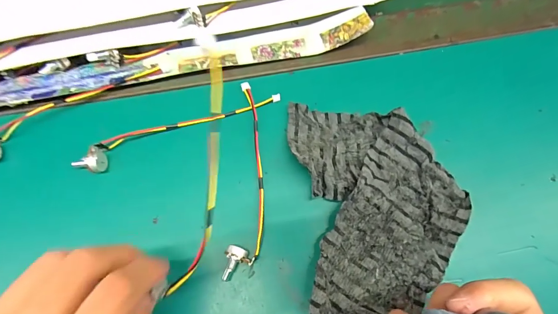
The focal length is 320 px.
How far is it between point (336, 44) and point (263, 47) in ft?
0.222

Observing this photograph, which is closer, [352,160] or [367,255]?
[367,255]

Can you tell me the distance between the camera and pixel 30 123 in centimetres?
27.4

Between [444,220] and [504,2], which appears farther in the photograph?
[504,2]

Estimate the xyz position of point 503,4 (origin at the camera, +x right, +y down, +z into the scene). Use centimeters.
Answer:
(22.9, -15.5, 32.6)

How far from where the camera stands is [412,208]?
0.806 feet

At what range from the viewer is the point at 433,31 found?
31.4 centimetres

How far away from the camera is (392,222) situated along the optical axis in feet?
0.794

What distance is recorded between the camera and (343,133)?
275 mm

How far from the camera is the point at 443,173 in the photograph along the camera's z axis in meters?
0.246

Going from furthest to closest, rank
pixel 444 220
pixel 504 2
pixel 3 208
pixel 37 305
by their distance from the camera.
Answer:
1. pixel 504 2
2. pixel 3 208
3. pixel 444 220
4. pixel 37 305

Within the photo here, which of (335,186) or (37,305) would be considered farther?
(335,186)

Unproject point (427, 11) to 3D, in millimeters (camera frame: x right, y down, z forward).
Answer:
(150, -146, 322)

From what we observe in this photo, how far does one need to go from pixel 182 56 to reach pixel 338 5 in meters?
0.156

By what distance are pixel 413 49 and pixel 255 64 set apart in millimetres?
150

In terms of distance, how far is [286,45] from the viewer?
0.994 feet

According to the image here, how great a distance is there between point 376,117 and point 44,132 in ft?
0.947

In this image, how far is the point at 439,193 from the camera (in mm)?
247

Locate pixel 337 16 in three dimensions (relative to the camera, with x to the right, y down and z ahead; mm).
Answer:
(56, -134, 307)

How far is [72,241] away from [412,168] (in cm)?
30.4

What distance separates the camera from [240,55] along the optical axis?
0.297 metres

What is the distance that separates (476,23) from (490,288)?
0.271 meters

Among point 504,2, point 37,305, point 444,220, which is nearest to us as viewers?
point 37,305
